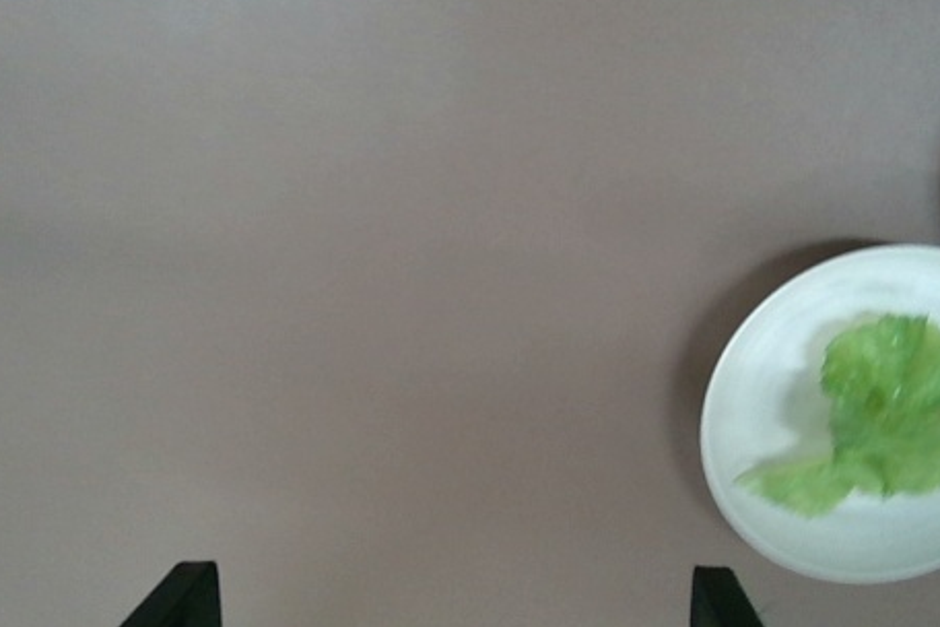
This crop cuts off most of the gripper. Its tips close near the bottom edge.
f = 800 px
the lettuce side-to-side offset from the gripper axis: 25 cm to the right
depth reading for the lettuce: 50 cm
